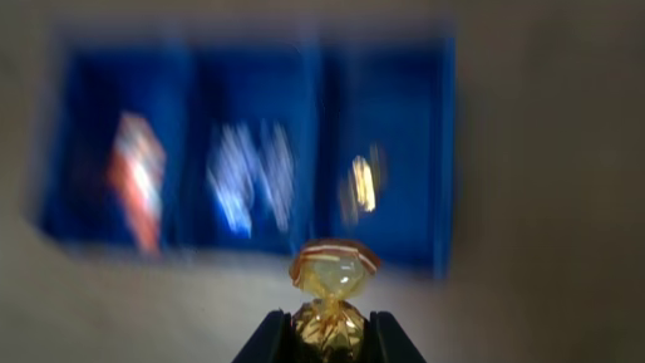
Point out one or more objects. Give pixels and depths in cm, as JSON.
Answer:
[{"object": "gold candy", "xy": [330, 313], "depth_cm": 8.6}, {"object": "blue tray", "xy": [422, 108], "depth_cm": 34.3}]

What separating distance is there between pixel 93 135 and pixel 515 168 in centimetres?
34.6

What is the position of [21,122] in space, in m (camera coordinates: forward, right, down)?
(0.403, -0.288, -0.057)

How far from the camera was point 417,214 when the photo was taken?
1.076 feet

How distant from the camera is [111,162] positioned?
360 mm

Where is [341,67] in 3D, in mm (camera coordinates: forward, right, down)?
(323, 15, -89)

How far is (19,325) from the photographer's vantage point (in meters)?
0.366

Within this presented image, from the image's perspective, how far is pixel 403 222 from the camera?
328 mm

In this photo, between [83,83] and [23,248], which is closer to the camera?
[83,83]

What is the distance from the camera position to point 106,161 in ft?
1.173

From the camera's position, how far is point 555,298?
30.5cm

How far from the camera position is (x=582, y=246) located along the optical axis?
30.9cm

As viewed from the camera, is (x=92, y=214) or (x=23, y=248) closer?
(x=92, y=214)

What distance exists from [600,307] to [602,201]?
0.081 m

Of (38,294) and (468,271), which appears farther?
(38,294)

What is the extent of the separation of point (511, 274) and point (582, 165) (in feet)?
0.345

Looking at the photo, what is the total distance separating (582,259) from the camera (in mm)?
307

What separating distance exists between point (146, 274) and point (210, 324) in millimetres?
72
